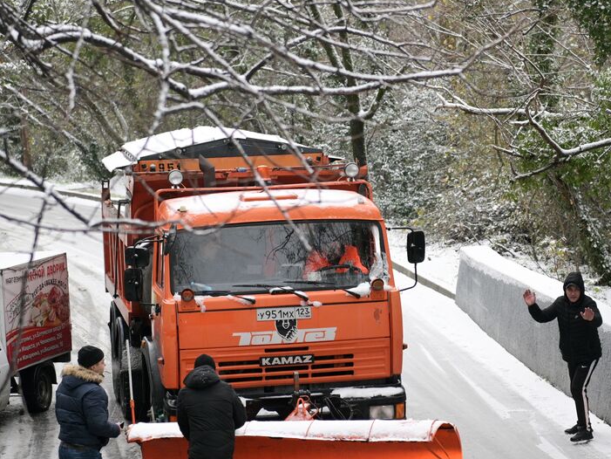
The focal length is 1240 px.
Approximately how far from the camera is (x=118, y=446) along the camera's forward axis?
13816 mm

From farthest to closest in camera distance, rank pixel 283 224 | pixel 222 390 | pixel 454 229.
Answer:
pixel 454 229 > pixel 283 224 > pixel 222 390

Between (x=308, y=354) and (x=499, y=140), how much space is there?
12.1 meters

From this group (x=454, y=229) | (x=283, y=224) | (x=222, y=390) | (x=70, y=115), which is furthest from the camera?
(x=454, y=229)

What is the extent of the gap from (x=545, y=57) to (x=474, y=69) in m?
1.26

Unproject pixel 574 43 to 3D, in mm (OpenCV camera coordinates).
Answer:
(5159, -3560, 23823)

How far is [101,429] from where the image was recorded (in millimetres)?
9972

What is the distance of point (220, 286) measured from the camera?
39.1ft

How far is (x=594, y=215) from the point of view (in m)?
23.6

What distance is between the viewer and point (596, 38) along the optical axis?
41.3 ft

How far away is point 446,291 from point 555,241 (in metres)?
3.64

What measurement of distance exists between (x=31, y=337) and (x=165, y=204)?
12.3 feet

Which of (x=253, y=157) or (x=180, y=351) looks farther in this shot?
(x=253, y=157)

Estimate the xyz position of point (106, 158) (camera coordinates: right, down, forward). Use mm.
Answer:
(-2568, -915, 16145)

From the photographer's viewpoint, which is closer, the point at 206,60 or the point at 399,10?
the point at 399,10

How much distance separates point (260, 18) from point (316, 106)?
64 centimetres

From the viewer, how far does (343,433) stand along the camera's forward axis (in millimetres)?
10381

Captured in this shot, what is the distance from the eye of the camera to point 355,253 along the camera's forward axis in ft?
40.1

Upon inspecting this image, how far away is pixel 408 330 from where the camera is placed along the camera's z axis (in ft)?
65.7

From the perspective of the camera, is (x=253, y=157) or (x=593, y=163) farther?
(x=593, y=163)

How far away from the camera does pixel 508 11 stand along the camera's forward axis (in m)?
20.5

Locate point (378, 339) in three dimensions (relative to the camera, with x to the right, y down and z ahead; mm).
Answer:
(705, 1061, 11890)

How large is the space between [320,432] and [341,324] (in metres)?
1.61
